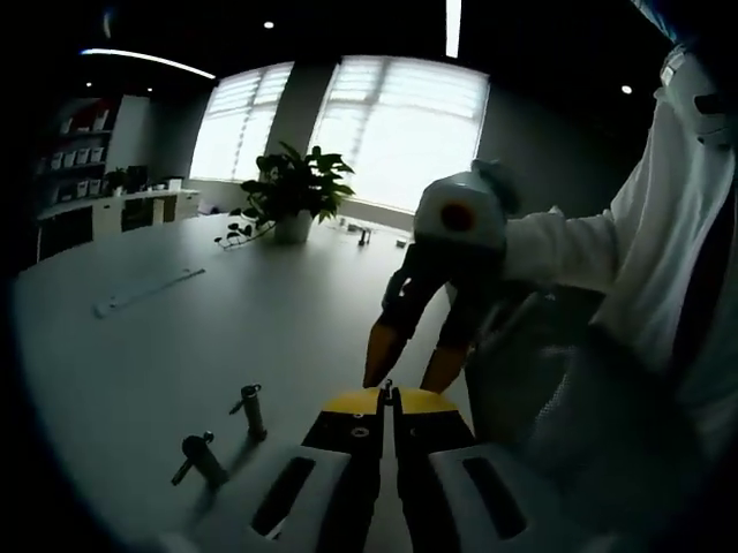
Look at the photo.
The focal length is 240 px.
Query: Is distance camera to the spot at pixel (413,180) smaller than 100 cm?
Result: nope
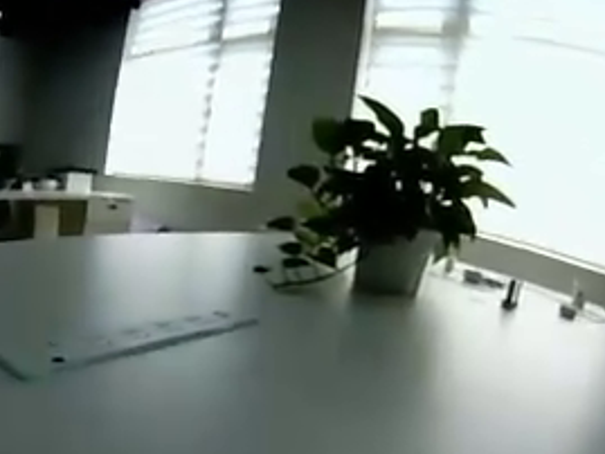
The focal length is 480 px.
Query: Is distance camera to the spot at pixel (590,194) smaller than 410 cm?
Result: yep
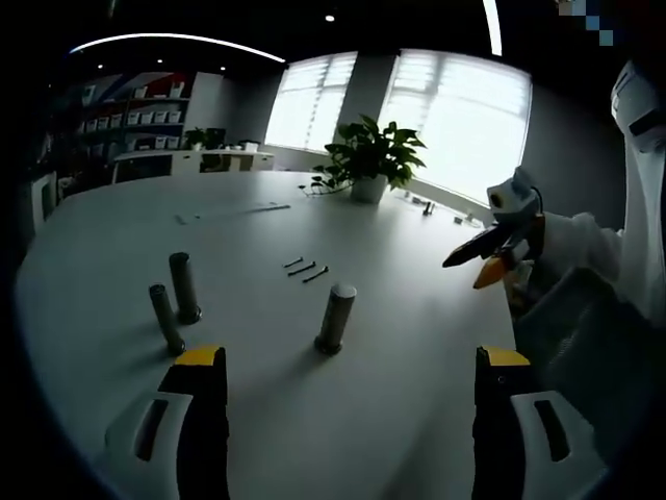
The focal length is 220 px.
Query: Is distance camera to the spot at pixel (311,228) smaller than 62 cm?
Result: yep
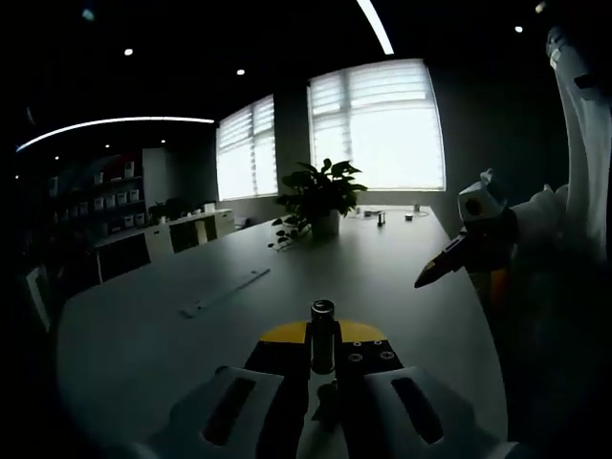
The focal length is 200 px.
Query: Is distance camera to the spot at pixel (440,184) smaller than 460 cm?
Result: yep
